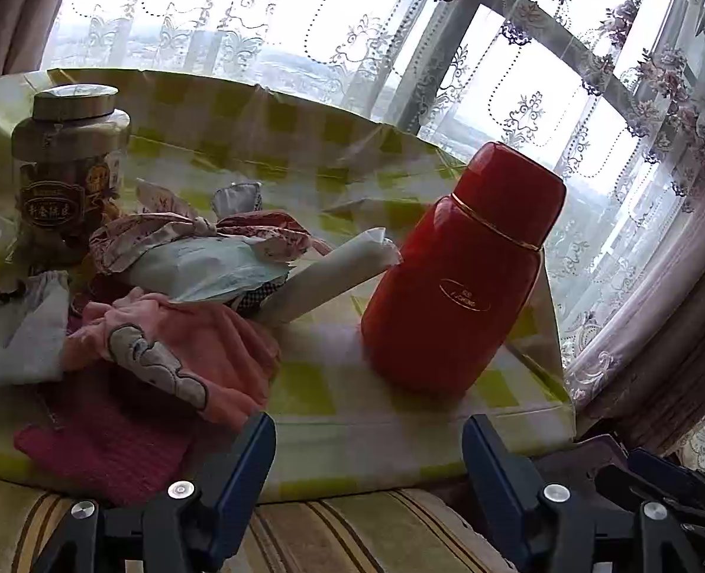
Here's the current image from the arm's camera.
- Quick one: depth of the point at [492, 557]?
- approx. 18.4 cm
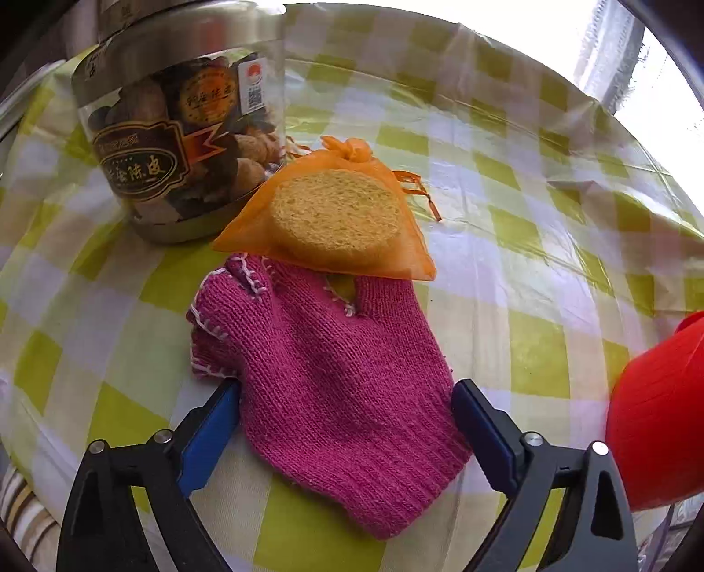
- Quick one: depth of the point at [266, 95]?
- approx. 11.1 cm
